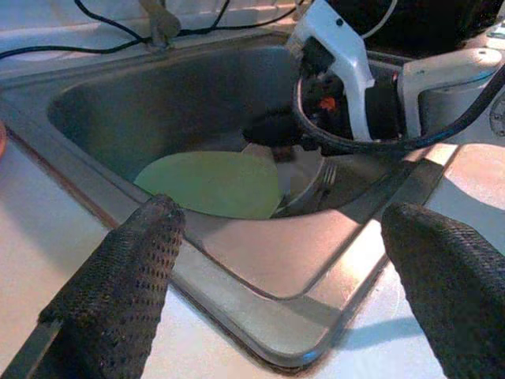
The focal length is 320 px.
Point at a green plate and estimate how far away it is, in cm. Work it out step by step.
Position in the image: (218, 183)
Edges: (141, 172), (279, 191)
Apparent size = √((279 - 141)² + (191 - 172)²) = 139 px
True size ≈ 20.8 cm
Depth = focal length · true size / apparent size = 320 · 20.8 / 139 = 47.9 cm
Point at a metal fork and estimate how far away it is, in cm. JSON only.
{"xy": [330, 170], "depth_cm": 42.9}
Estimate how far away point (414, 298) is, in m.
0.084
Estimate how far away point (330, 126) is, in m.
0.248
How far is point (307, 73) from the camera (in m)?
0.225
